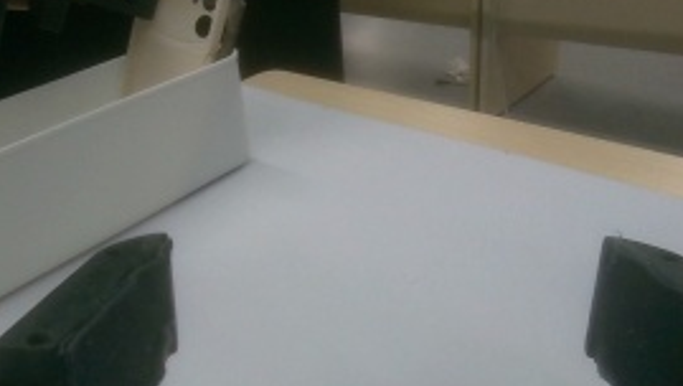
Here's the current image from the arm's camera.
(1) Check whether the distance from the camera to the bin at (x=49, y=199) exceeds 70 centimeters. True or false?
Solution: False.
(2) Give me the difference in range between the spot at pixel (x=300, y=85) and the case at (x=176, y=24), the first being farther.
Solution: 24.4 centimeters.
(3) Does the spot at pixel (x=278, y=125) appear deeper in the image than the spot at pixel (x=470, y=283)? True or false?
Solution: True.
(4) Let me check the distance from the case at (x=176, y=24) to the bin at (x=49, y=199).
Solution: 17.6 centimeters.
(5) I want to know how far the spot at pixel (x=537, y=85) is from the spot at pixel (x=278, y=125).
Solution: 190.8 centimeters.
